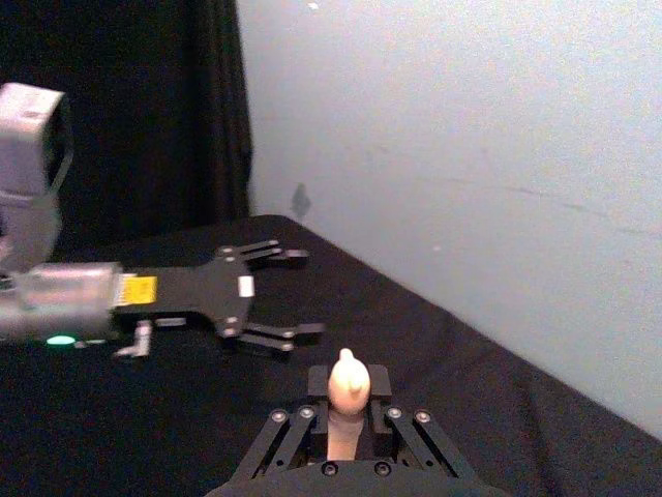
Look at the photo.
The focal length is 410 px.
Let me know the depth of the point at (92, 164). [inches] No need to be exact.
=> 31
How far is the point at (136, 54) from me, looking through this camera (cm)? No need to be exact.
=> 76
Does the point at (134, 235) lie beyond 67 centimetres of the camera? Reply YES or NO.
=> YES
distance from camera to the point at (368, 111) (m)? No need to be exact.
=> 0.56
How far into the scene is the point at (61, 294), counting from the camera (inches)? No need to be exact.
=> 11
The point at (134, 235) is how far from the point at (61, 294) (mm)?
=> 667
